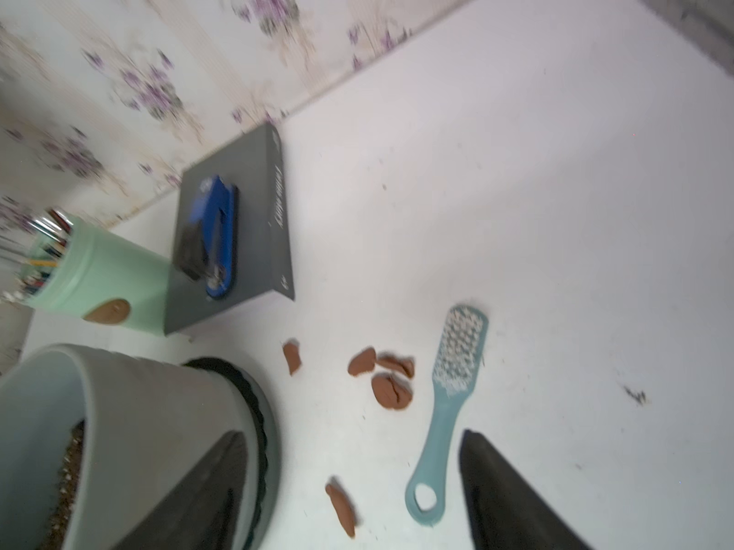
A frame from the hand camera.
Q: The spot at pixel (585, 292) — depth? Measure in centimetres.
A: 26 cm
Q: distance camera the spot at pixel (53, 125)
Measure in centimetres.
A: 48 cm
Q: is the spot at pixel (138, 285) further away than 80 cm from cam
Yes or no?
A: No
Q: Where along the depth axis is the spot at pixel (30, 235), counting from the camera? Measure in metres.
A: 0.64 m
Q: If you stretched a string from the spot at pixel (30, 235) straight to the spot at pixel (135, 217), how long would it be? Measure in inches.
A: 15 in
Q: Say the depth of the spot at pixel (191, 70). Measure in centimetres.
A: 46 cm
